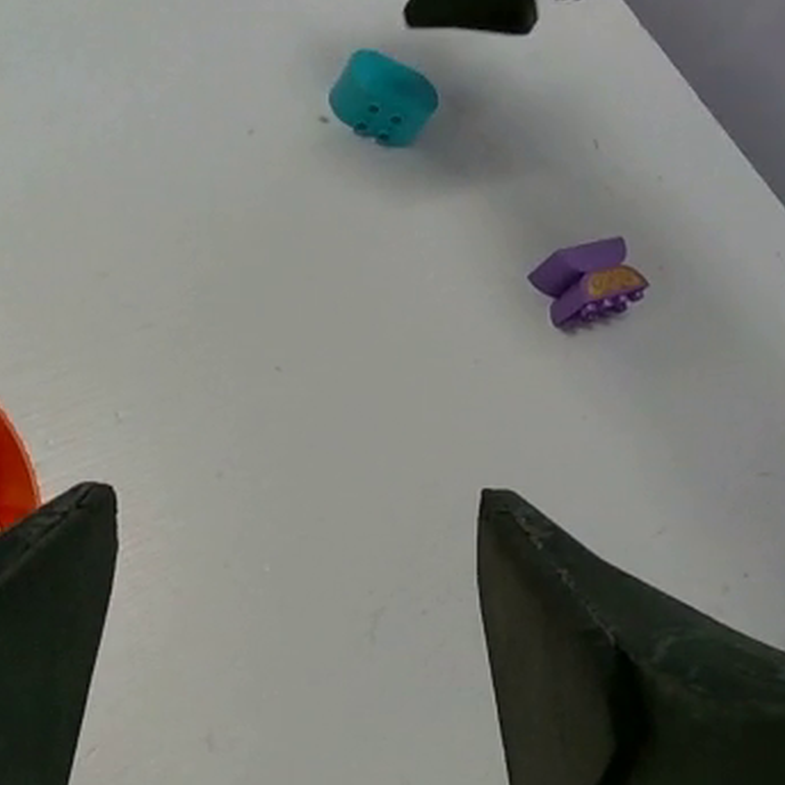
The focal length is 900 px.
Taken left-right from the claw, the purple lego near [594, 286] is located 17.0 centimeters to the right.
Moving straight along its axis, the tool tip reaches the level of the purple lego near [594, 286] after 32.7 centimeters.
